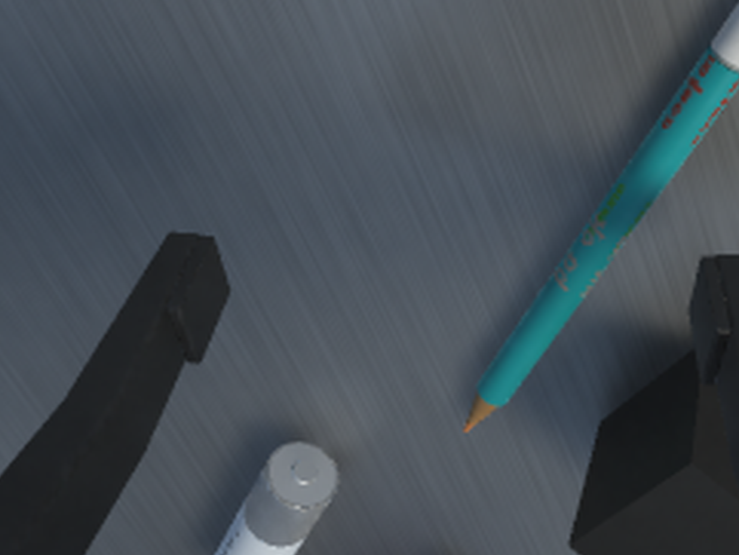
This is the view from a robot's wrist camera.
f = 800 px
Prompt: How far does point 516,443 lie from the point of view of this shot? Roughly is fine.
Response: The camera is 185 millimetres from point 516,443.

Prompt: In this picture, how far from the camera is the battery located at 268,532? Roughly is fine.
Response: I'd say 209 millimetres.

Prompt: Where along the depth axis is point 495,513, counting from the camera? Roughly is fine.
Response: 201 millimetres.

Prompt: I need the actual distance from point 516,443 to the cube located at 676,510, not the on-screen one. Roughly is fine.
Response: About 56 millimetres apart.

Prompt: How far is it from the pen located at 633,191 over to point 593,249? Roughly is fine.
Response: Just about 14 millimetres.

Prompt: The pen located at 633,191 — depth? Roughly is fine.
Response: I'd say 131 millimetres.

Prompt: Report the depth value at the cube located at 676,510. Roughly is fine.
Response: About 132 millimetres from the camera.

